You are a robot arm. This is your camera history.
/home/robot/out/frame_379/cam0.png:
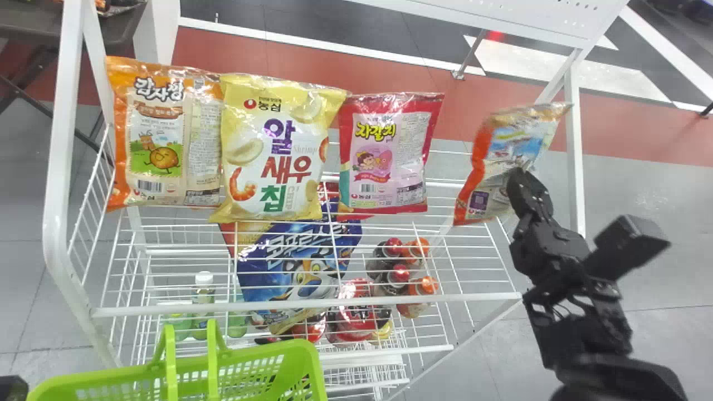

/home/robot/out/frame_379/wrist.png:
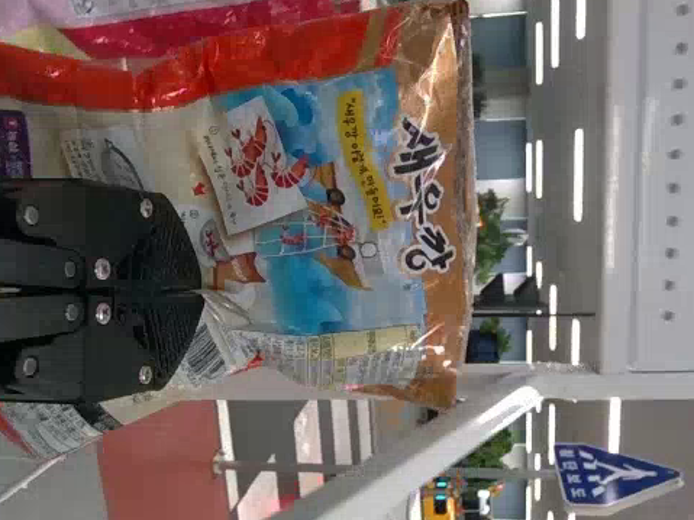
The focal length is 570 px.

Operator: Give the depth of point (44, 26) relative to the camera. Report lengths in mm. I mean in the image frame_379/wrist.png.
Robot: 273 mm
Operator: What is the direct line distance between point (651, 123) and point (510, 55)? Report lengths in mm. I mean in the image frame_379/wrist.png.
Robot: 7613 mm
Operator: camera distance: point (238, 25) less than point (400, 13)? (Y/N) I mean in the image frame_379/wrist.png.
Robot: N
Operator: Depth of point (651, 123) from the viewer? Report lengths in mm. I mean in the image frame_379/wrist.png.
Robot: 264 mm
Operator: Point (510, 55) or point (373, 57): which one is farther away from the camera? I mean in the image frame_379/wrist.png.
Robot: point (510, 55)
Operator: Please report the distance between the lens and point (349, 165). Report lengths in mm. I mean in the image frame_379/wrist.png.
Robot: 183 mm
